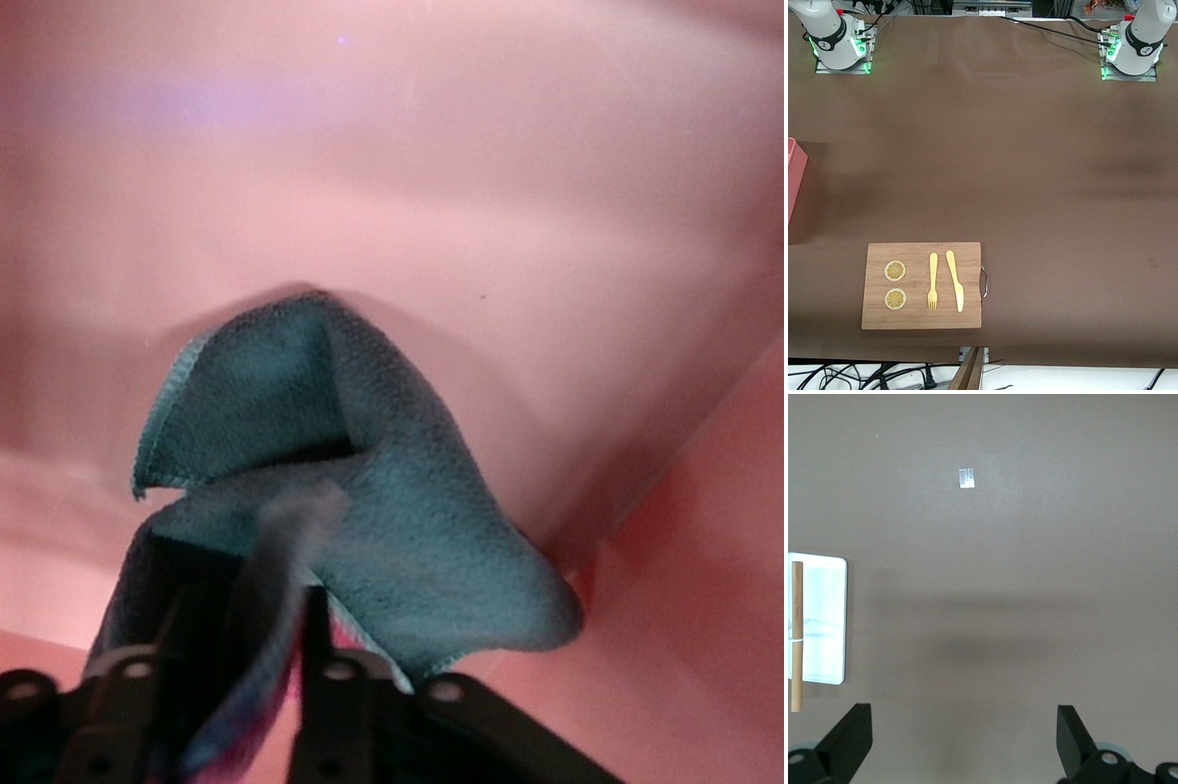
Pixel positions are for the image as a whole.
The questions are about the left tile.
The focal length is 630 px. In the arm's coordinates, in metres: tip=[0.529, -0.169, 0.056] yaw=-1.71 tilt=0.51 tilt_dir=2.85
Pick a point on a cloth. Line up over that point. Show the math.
Cloth: at (393, 492)
Going straight down, the gripper lands at: (278, 476)
Offset right in the image: about 0.033 m
Offset up in the image: about 0.033 m, after correcting for the viewing angle (in raw pixels, the point is below the landing spot)
Image right, in the arm's axes = (cos(yaw), sin(yaw)) = (cos(-1.71), sin(-1.71)) = (-0.139, -0.990)
Image up, in the arm's axes = (-sin(yaw), cos(yaw)) = (0.990, -0.139)
Move = offset right * image right + offset up * image up = 0.033 * (-0.139, -0.990) + 0.033 * (0.990, -0.139) = (0.028, -0.037) m
Target = tip + move = (0.529, -0.169) + (0.028, -0.037) = (0.557, -0.206) m
Length of the move = sqrt(0.028^2 + (-0.037)^2) = 0.046 m
Lined up before the move (within 0.02 m)? 0.046 >= 0.02, so no
